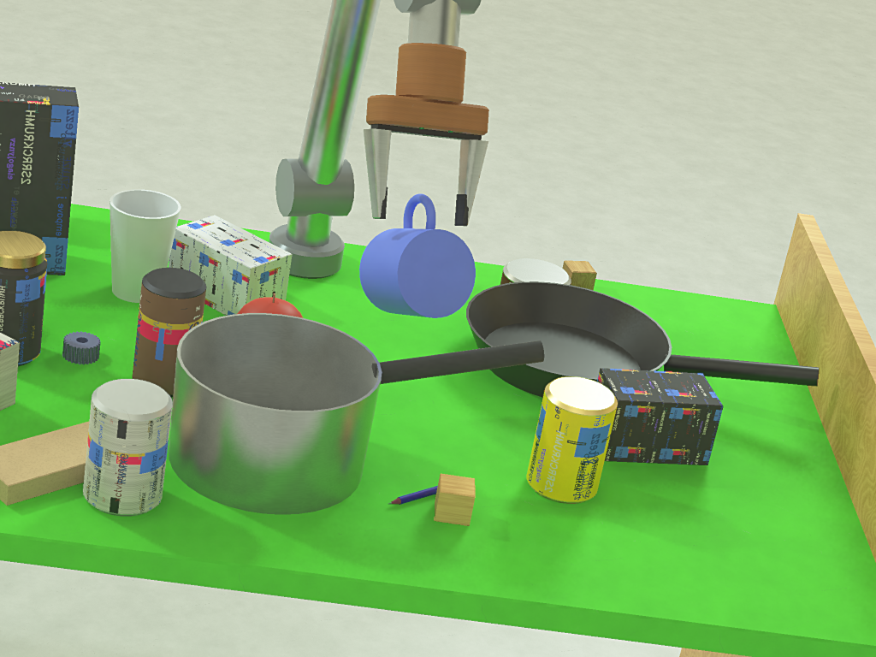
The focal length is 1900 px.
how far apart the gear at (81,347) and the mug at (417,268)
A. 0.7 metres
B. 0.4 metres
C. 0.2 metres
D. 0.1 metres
B. 0.4 metres
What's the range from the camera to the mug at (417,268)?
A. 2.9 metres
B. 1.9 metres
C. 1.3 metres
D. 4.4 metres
B. 1.9 metres
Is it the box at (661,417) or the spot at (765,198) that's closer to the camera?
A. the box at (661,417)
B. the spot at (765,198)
A. the box at (661,417)
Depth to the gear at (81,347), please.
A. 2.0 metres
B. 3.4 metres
A. 2.0 metres
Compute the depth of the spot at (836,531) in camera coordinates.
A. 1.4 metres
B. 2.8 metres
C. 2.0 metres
C. 2.0 metres
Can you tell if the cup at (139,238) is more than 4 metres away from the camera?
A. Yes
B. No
B. No
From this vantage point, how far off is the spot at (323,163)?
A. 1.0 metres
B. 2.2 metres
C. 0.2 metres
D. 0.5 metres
B. 2.2 metres
